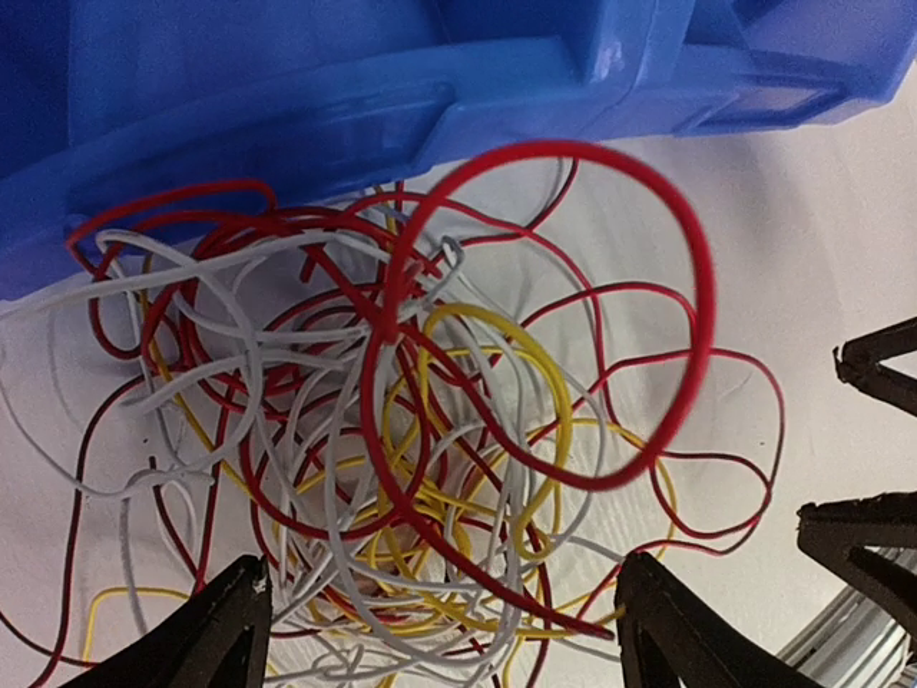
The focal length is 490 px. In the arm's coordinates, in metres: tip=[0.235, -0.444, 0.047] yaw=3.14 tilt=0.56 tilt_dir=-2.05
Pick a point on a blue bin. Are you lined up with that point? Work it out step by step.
Blue bin: pixel (320, 99)
Going straight down, the gripper lands at: (406, 531)
Error right in the picture ≈ -0.026 m
Error up in the picture ≈ 0.092 m
Picture right, in the arm's axes = (cos(yaw), sin(yaw)) = (cos(3.14), sin(3.14)) = (-1.000, 0.002)
Picture up, in the arm's axes = (-sin(yaw), cos(yaw)) = (-0.002, -1.000)
Move = error right × picture right + error up × picture up = -0.026 × (-1.000, 0.002) + 0.092 × (-0.002, -1.000) = (0.026, -0.092) m
Target = tip + move = (0.235, -0.444) + (0.026, -0.092) = (0.261, -0.536) m
Distance to move = √(0.026² + (-0.092)²) = 0.096 m
Lined up (within 0.02 m)? 0.096 ≥ 0.02, so no
